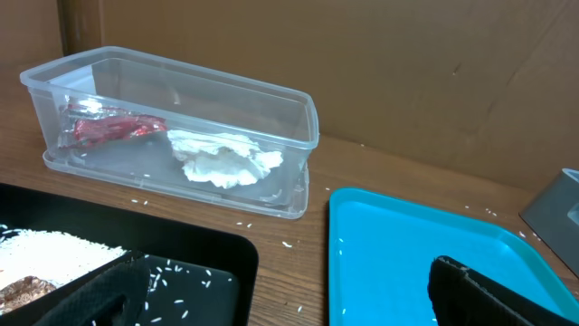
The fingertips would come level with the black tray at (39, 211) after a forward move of 14.0 cm.
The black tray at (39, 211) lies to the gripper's left.
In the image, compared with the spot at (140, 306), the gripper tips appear higher.
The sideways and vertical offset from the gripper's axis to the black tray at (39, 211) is 22.1 cm left and 7.8 cm down.
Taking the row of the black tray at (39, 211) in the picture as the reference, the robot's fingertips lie below it.
